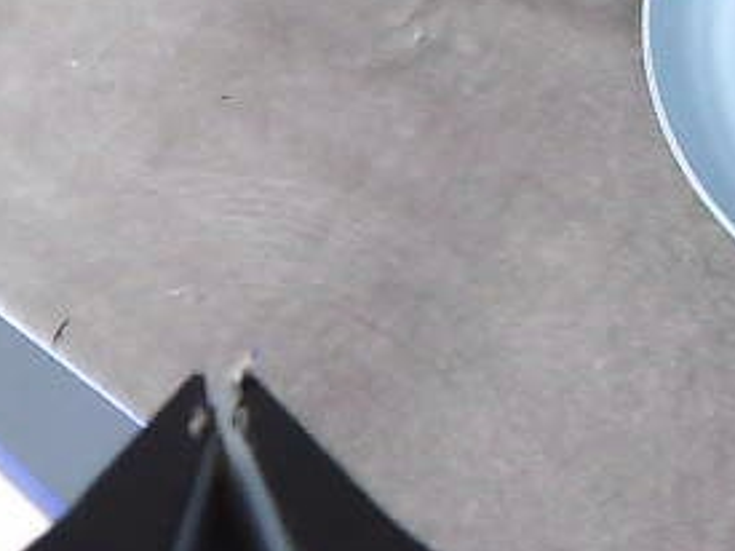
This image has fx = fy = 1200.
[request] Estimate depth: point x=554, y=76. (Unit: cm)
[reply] 36.8 centimetres
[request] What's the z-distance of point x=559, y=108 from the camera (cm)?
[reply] 36.4 centimetres
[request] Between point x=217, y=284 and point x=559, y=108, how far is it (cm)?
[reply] 12.3 centimetres
